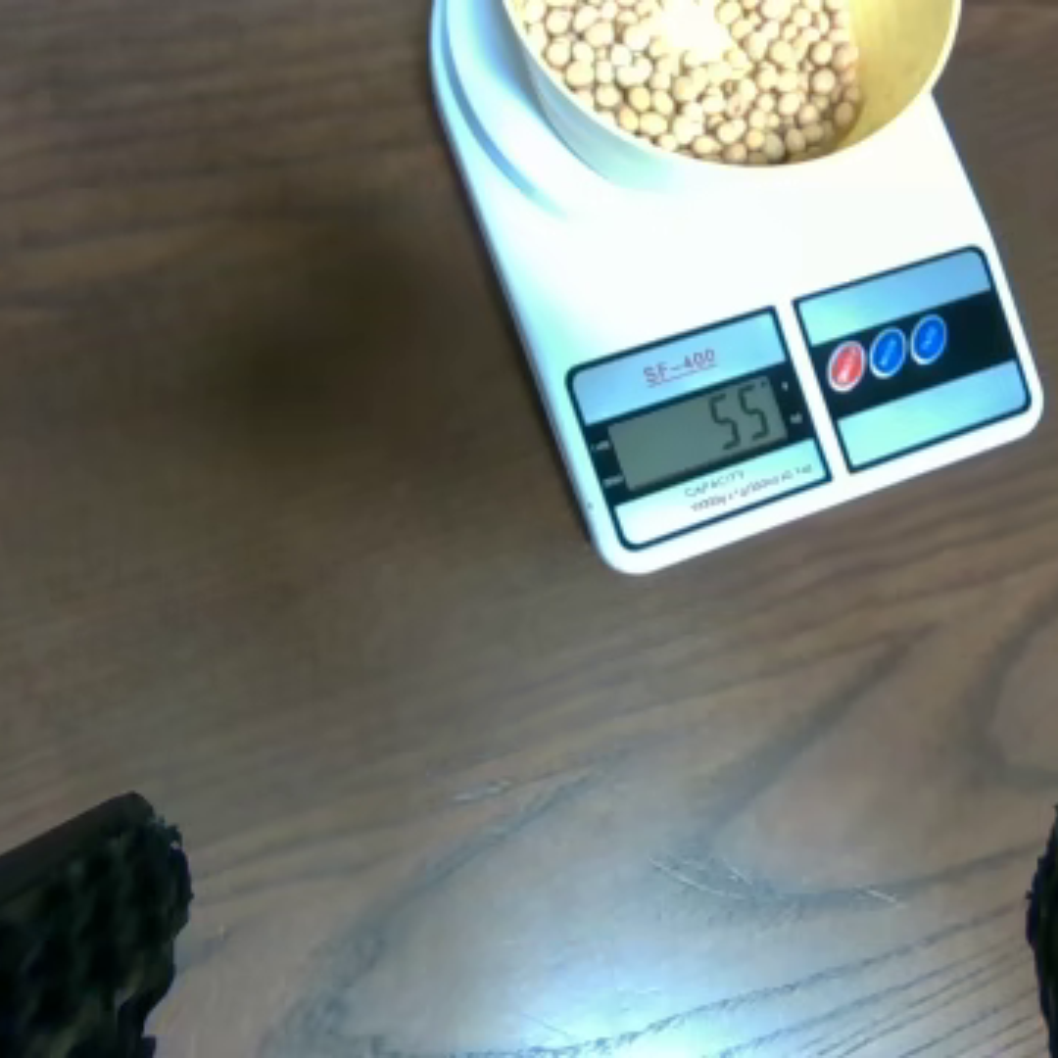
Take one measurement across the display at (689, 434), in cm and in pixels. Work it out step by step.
Actual size ≈ 5.0 cm
Endpoints: (619, 459), (778, 405)
Apparent size = √((778 − 619)² + (459 − 405)²) = 168 px
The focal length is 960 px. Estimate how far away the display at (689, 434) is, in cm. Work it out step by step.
Distance = focal length × actual size / apparent size = 960 × 5.0 / 168 = 28.6 cm
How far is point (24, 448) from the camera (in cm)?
26.5
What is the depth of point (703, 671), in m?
0.286
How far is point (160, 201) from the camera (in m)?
0.282
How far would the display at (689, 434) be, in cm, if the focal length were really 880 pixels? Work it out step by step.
Distance = focal length × actual size / apparent size = 880 × 5.0 / 168 = 26.2 cm
